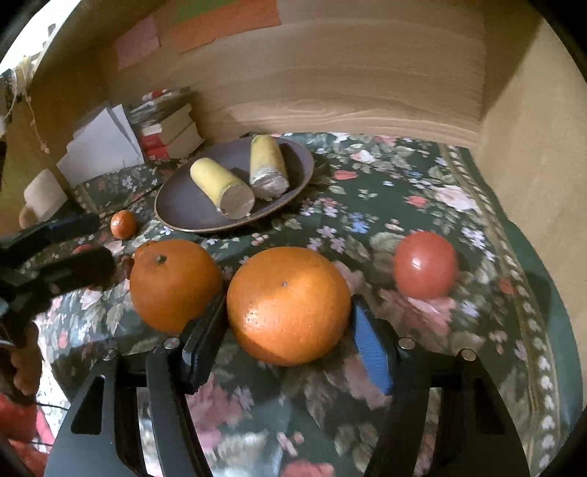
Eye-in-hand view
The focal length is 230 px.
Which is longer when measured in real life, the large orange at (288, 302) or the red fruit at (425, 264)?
large orange
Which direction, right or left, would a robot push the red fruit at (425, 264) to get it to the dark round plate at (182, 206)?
left
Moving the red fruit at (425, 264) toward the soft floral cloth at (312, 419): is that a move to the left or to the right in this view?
left
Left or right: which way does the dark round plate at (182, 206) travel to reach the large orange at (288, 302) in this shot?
right
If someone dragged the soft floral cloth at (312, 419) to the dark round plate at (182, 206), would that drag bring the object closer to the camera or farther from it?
farther
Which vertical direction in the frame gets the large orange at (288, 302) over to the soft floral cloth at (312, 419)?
down
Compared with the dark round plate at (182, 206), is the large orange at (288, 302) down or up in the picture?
down
